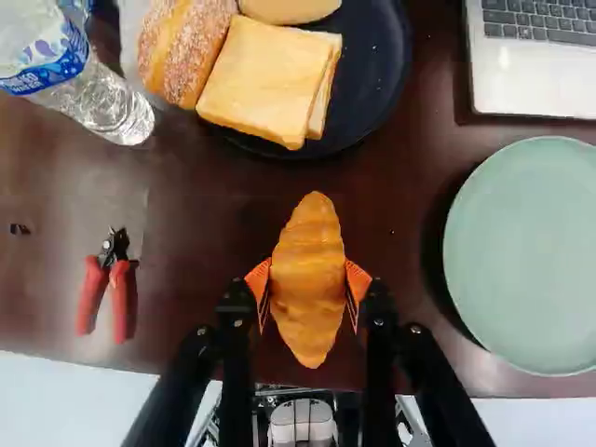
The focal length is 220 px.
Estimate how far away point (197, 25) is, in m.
0.19
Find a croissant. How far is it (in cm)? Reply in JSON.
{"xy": [309, 269], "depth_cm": 15.5}
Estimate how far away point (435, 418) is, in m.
0.09
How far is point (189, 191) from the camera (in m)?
0.25
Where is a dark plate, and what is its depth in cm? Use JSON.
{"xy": [377, 84], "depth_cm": 24.6}
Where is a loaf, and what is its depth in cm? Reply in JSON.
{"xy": [182, 51], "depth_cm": 18.9}
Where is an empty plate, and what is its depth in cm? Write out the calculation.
Pixel: (530, 250)
Edges: (518, 141), (518, 369)
Span in pixels = 369 - 141 = 228 px
Actual span ~ 23.9 cm
Depth = focal length * actual span / span in pixels = 220 * 23.9 / 228 = 23.1 cm
